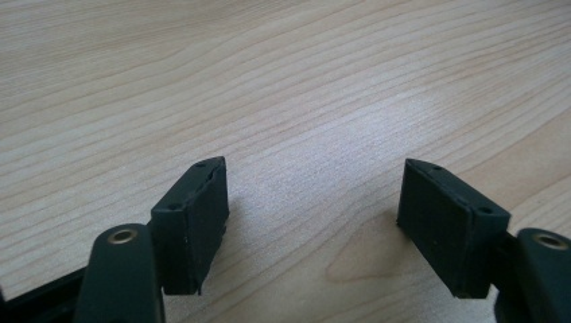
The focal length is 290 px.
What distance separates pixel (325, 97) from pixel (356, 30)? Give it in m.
0.053 m
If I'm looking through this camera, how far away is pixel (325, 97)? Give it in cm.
13.5 cm
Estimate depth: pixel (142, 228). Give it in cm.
6.7 cm
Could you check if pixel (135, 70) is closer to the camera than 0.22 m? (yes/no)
yes
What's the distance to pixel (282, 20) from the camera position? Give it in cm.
16.3 cm
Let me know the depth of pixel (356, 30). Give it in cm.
15.9 cm
